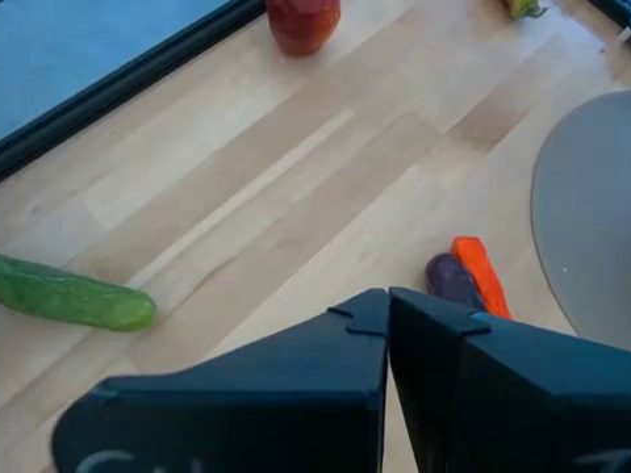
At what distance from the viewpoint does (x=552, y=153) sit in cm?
45.7

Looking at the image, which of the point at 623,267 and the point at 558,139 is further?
the point at 558,139

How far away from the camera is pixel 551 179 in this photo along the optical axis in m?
0.446

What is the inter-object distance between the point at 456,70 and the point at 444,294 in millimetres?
278

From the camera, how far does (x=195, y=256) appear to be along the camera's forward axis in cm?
38.9

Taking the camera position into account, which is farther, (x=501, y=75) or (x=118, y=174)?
(x=501, y=75)

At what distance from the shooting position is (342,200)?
0.419m

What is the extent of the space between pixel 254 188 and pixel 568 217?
1.074ft

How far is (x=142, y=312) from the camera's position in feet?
1.104

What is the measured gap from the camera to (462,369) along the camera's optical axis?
6.1cm

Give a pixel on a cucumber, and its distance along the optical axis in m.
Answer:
(49, 289), 0.332 m

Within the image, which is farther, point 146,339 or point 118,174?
point 118,174

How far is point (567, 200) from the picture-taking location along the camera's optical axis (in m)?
0.438

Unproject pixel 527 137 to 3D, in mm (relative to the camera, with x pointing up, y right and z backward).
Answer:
(112, 239, -463)

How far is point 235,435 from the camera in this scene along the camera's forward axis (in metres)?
0.039

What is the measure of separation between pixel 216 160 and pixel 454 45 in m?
0.313

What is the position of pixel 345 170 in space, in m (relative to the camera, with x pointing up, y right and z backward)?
(0.067, 0.031, -0.431)

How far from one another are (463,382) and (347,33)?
500mm
